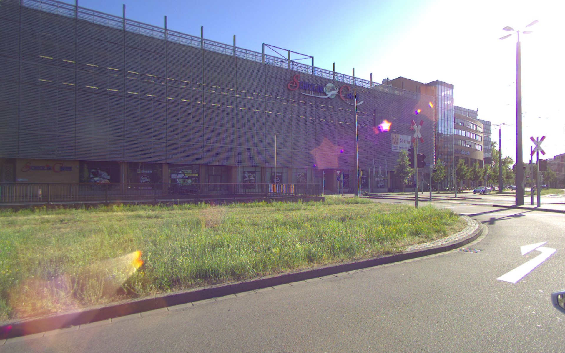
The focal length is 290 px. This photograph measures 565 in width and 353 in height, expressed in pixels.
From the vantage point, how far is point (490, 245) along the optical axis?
721 centimetres

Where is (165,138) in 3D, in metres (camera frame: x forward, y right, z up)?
(42.01, -17.24, 5.52)

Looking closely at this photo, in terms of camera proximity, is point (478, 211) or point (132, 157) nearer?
point (478, 211)

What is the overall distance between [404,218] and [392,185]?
64.0 metres

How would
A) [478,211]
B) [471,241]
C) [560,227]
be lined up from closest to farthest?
[471,241] < [560,227] < [478,211]

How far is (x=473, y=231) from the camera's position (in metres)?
8.65

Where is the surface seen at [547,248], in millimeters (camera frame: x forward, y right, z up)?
(6756, 6124, -1568)

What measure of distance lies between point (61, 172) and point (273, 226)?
39.2m

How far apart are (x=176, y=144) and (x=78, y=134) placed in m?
11.8

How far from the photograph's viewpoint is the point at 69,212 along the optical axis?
13.7m

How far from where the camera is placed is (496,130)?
52991mm

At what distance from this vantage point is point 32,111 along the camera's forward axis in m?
34.5

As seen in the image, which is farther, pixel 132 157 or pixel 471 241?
pixel 132 157

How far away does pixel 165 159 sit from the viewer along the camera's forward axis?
4197cm

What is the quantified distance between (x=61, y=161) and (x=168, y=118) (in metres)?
14.0

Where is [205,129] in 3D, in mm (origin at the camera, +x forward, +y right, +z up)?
(44937, -12221, 7319)

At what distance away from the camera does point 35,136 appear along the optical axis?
3460cm

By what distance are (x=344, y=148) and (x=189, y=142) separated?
31411 millimetres

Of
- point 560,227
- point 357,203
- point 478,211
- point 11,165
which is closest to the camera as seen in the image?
point 560,227

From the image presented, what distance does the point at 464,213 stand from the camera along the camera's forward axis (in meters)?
13.5

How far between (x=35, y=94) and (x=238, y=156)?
26.4 m

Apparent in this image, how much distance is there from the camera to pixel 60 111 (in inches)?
1407

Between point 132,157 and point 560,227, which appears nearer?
point 560,227
